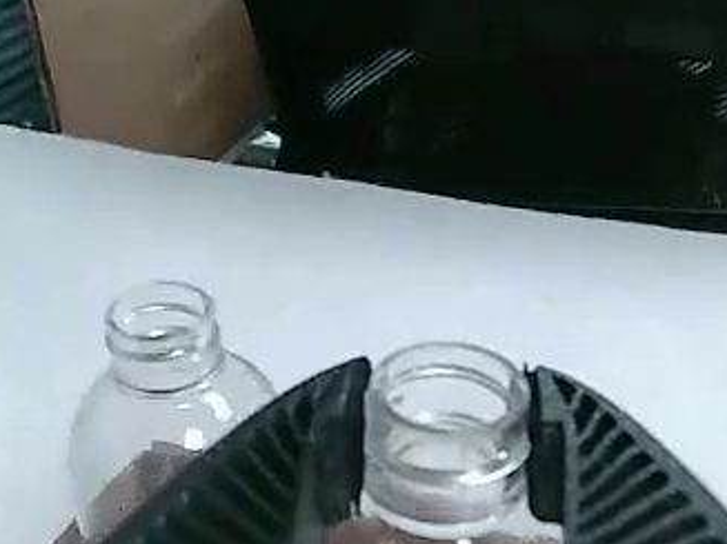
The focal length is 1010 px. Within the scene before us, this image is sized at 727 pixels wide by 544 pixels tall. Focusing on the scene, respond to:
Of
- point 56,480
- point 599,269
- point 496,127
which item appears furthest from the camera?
point 496,127

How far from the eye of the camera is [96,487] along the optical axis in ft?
0.61

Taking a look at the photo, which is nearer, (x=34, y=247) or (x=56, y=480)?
(x=56, y=480)

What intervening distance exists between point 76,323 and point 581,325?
0.17 m

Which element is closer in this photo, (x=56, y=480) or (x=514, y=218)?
(x=56, y=480)

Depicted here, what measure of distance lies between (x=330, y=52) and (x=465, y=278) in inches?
10.88

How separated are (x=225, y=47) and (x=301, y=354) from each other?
3.265 ft

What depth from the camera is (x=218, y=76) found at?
127.4 cm

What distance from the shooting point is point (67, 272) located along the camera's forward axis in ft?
1.25

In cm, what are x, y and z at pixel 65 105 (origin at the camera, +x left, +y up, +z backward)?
(30.0, 16.9, -104.6)

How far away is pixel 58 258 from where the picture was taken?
38.8 centimetres

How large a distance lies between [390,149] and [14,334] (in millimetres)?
335

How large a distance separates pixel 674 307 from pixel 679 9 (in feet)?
0.72

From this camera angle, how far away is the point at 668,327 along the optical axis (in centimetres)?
35.1

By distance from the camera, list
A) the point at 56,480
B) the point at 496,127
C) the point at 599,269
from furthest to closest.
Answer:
the point at 496,127
the point at 599,269
the point at 56,480

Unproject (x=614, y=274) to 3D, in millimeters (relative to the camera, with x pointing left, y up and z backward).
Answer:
(-96, -1, -379)

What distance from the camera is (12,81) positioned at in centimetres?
115.7

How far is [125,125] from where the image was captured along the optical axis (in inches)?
44.83

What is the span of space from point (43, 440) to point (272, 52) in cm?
36.7

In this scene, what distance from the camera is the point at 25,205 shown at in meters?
0.42

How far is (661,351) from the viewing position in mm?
340

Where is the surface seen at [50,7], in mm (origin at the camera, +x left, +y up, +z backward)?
(299, 254, -989)
